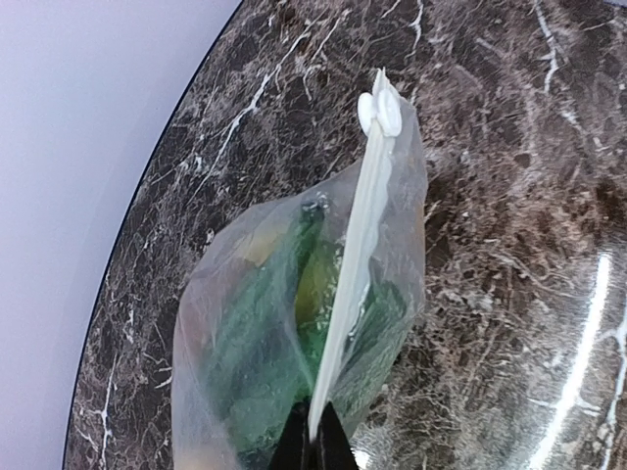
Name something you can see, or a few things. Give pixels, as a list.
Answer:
- white slider (380, 110)

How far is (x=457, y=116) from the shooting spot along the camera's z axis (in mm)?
292

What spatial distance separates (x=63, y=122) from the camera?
13.45 inches

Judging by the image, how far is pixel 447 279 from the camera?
26.0cm

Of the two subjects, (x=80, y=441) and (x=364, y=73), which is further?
(x=80, y=441)

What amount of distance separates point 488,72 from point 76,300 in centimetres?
61.1

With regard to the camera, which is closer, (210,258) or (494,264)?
(494,264)

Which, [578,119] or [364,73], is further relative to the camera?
[364,73]

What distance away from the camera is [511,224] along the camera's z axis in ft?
0.817

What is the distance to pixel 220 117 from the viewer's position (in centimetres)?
41.6

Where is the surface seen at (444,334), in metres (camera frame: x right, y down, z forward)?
(0.113, 0.080, 0.250)

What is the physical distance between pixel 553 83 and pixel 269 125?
323 mm

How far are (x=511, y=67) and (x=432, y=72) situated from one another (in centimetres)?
9.1

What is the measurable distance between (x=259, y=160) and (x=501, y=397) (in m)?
0.336

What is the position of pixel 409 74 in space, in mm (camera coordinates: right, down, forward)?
(113, -175, 325)

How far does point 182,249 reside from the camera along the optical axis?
1.246 ft

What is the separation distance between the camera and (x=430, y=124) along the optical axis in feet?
0.988

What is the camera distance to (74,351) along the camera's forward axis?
42.3cm
